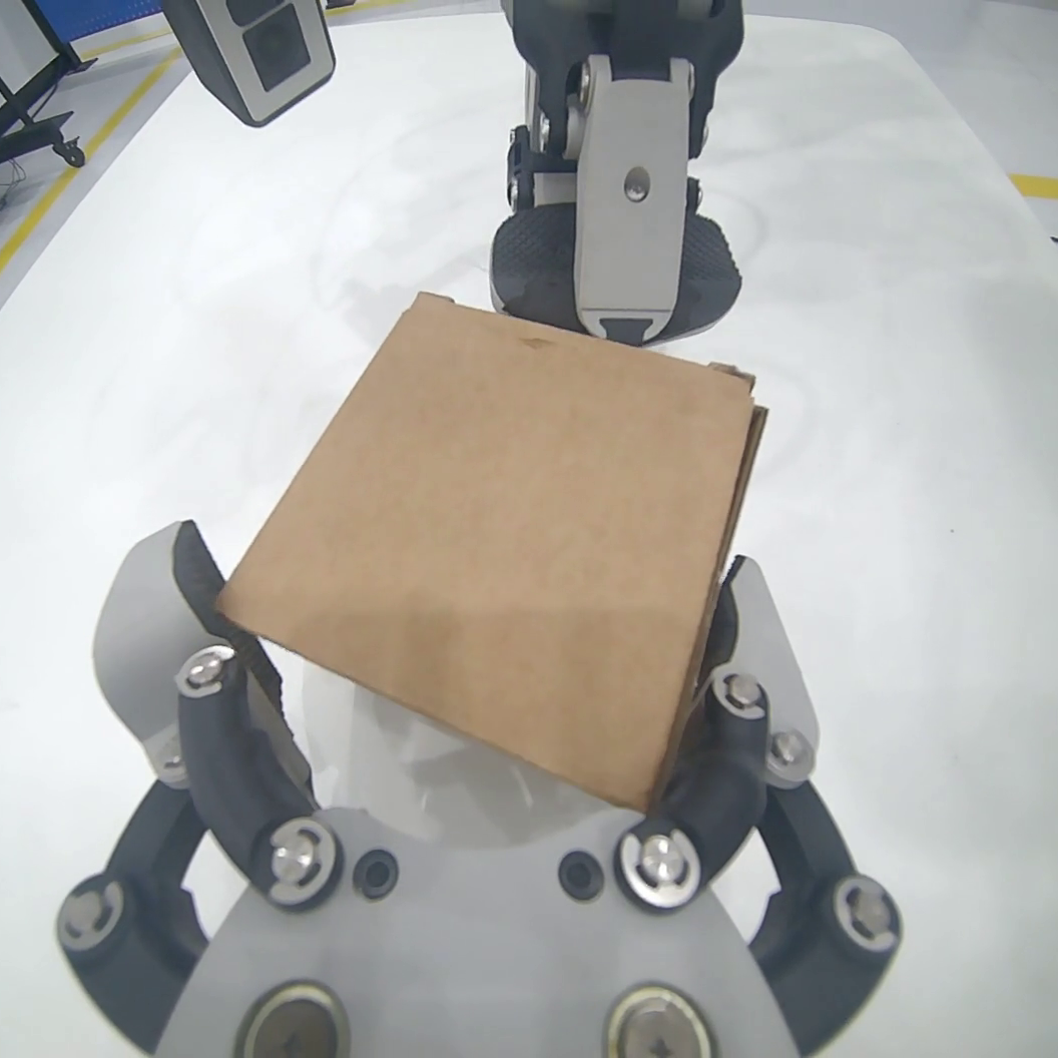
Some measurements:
**Quick one: is the carton at (493, 522) under 20 centimeters wide?**
Yes.

**distance from camera to the table at (876, 501)? Use centimetres.**
17.0 centimeters.

